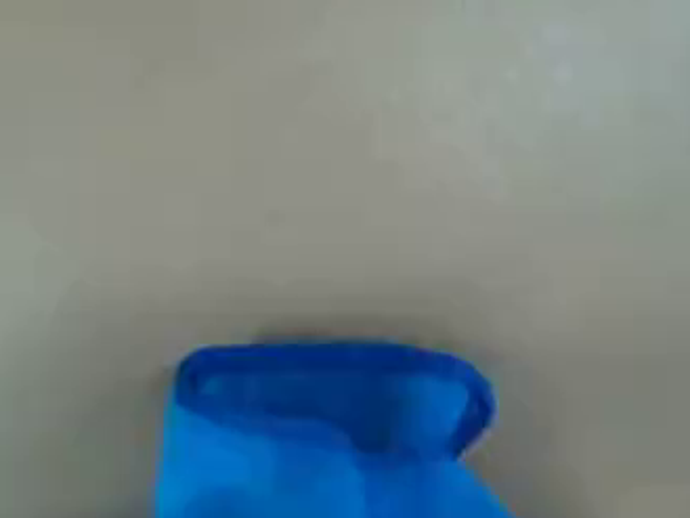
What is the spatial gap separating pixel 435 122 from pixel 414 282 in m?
0.04

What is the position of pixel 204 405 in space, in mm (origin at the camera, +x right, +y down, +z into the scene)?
(-36, 37, 203)

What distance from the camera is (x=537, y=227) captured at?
225 millimetres

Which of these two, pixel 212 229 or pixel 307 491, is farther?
pixel 212 229

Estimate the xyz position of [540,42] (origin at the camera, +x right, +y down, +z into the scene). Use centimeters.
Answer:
(5.2, -5.7, 22.3)

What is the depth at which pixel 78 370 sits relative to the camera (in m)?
0.23

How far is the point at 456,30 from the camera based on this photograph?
0.734ft

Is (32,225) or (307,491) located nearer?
(307,491)

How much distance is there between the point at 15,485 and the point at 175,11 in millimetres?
143

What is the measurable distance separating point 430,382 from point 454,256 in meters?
0.04

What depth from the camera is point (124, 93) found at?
227 millimetres

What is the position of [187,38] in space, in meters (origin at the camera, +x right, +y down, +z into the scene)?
(-0.043, -0.059, 0.226)

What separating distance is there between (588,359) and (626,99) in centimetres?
7.1

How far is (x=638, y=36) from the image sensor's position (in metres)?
0.22

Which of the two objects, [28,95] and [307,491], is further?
[28,95]

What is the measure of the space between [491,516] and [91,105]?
154mm

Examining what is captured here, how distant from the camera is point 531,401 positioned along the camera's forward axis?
0.23 m

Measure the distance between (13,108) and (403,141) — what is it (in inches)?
4.27

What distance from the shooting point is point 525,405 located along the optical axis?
0.747ft

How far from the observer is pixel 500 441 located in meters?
0.23

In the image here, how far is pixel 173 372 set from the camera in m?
0.23
